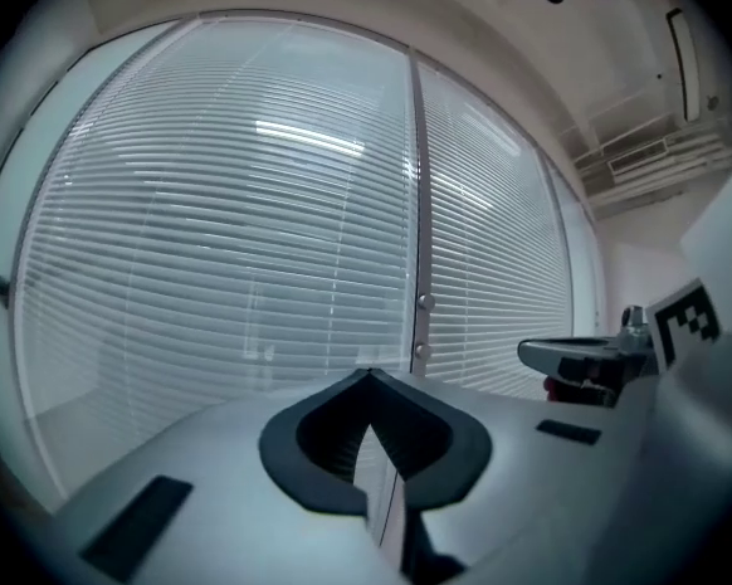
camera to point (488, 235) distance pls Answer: 0.324 m.
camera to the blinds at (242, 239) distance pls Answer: 0.166 m.
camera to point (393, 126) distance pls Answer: 0.249 m.
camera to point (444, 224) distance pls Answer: 0.281 m.
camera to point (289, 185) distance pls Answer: 0.186 m.
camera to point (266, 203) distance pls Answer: 0.176 m.
